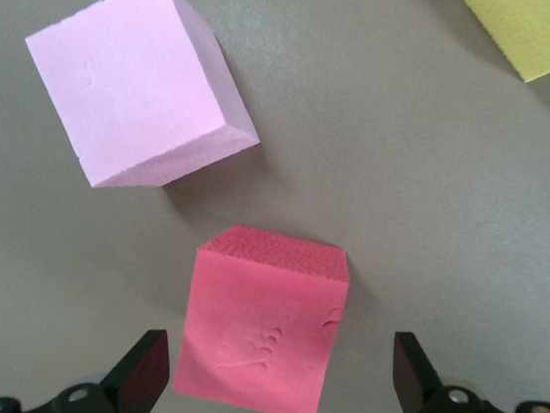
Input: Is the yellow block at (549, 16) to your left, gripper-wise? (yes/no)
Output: No.
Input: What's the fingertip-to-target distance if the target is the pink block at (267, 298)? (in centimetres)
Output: 3.2 centimetres.
